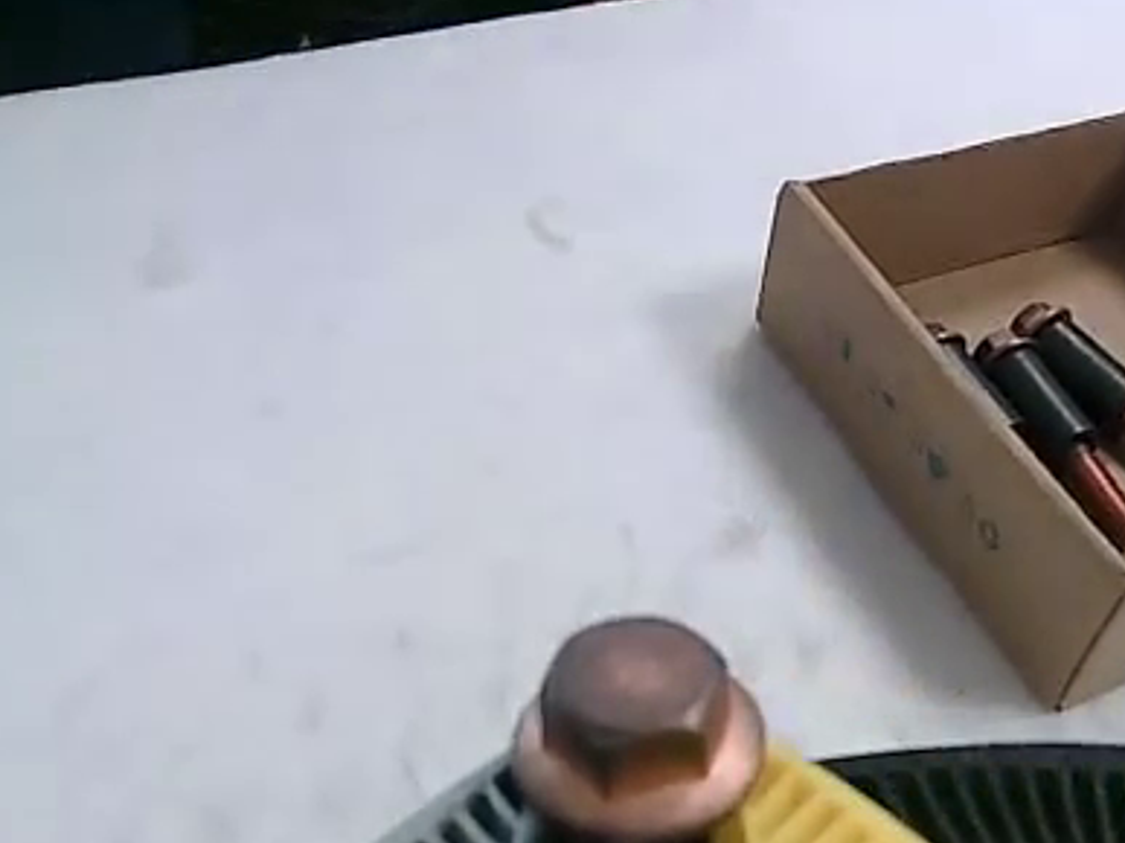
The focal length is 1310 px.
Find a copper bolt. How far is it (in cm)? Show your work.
Location: (640, 742)
Edges: (545, 685), (746, 791)
Span in the image = sqrt((746 - 545)^2 + (791 - 685)^2) = 227 px
Real span ≈ 1.9 cm
Distance = focal length * real span / span in the image = 1310 * 1.9 / 227 = 11.0 cm
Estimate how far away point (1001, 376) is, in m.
0.372
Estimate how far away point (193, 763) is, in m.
0.284
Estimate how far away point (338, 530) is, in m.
0.331
